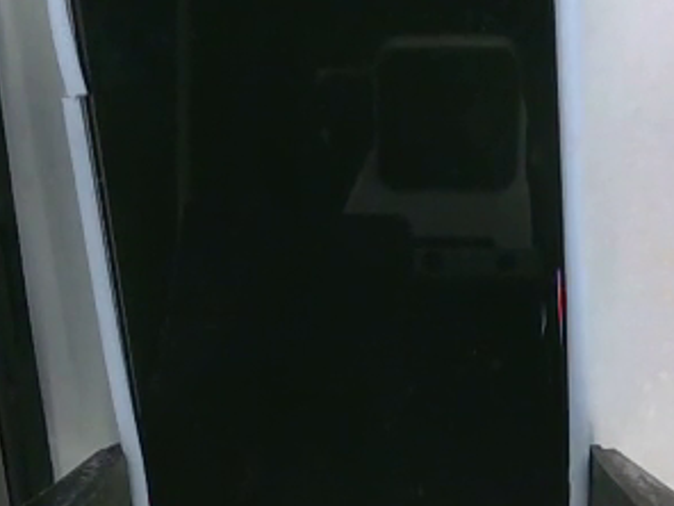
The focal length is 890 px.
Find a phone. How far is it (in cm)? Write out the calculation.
Position in the image: (322, 203)
Endpoints: (97, 191), (561, 163)
Size in the image = √((561 - 97)² + (191 - 163)²) = 465 px
Physical size ≈ 6.8 cm
Depth = focal length · physical size / size in the image = 890 · 6.8 / 465 = 13.0 cm
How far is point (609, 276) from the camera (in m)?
0.14
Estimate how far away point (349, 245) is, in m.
0.13
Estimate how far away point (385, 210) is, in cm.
13.1
